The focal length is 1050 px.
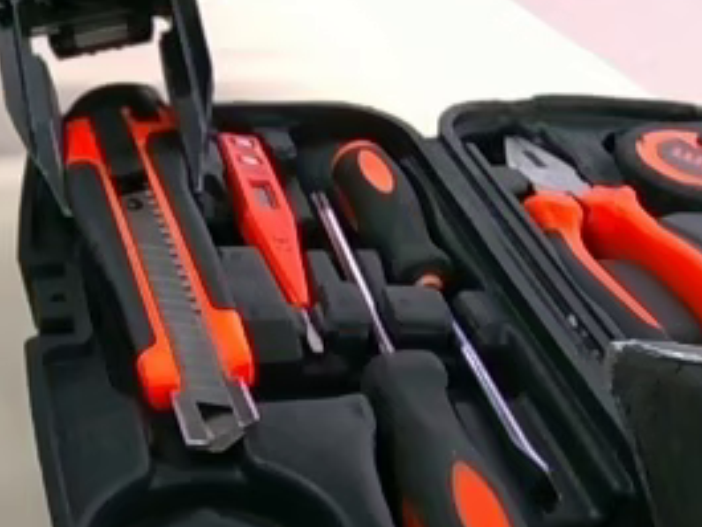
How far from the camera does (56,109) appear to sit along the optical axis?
31.5 centimetres

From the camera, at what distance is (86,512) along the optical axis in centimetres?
21.8

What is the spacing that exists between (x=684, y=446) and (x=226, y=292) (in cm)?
19.2

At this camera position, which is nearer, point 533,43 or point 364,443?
point 364,443

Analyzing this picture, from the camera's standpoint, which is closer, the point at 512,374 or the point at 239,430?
the point at 239,430

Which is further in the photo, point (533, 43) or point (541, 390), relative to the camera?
point (533, 43)

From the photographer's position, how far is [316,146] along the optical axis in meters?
0.400

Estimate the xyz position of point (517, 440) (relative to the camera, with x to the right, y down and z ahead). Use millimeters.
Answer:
(41, 44, 265)

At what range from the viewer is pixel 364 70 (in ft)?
1.682

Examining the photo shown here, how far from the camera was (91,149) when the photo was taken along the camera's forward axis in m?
0.315

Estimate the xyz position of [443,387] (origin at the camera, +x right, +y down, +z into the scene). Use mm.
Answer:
(23, 32, 271)

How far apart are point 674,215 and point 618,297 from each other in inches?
2.83

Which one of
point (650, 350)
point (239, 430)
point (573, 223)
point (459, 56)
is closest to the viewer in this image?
point (650, 350)

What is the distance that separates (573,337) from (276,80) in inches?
9.46

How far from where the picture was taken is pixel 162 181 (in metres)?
0.309

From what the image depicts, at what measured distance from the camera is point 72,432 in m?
0.236

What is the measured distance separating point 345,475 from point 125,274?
3.22 inches

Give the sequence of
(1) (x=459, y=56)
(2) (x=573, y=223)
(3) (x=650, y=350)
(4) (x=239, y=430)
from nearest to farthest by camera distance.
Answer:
(3) (x=650, y=350)
(4) (x=239, y=430)
(2) (x=573, y=223)
(1) (x=459, y=56)

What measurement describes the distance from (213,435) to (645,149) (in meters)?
0.235

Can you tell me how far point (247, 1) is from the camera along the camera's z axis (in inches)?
22.74

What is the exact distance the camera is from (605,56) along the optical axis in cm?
57.7

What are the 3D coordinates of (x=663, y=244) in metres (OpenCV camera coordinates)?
(0.098, -0.006, 0.347)

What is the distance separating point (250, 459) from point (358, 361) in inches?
2.33
